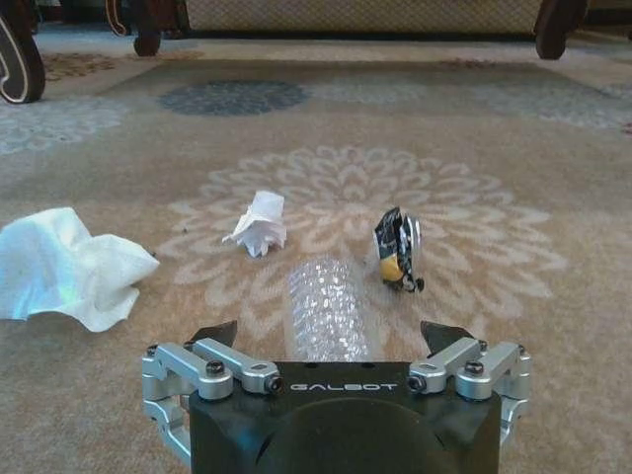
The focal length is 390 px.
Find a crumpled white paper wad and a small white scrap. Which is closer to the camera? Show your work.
Crumpled white paper wad: pixel (64, 268), depth: about 30.2 cm
Small white scrap: pixel (258, 224), depth: about 38.3 cm
Depths: 30.2 < 38.3
Closer to the camera: crumpled white paper wad
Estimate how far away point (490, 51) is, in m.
1.585
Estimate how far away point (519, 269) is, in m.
0.382
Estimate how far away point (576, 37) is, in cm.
198.6
